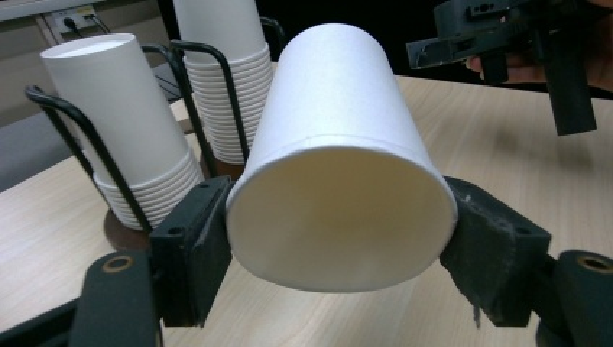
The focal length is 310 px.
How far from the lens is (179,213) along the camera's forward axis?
7.3 centimetres

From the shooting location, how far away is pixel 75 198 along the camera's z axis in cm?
30.8

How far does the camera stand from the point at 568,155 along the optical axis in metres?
0.295

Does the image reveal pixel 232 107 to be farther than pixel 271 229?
Yes

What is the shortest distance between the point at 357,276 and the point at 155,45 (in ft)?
0.694

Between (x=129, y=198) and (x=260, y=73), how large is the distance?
0.469ft

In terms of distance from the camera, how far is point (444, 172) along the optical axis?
0.289 metres

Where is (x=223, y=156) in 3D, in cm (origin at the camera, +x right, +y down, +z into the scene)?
(-8.1, -1.7, 30.6)

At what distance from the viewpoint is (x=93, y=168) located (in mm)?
226

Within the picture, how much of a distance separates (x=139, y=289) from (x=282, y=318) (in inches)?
6.06

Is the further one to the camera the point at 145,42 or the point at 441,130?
the point at 145,42

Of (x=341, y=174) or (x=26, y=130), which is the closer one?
(x=341, y=174)

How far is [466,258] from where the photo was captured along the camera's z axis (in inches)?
2.98

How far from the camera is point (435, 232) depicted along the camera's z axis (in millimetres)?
79

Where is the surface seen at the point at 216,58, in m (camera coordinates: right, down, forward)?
(-0.066, -0.084, 0.227)

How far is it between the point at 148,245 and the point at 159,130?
0.086 metres

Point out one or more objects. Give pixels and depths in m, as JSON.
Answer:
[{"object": "cup", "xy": [340, 180], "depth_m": 0.069}]

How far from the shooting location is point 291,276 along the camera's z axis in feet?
0.299
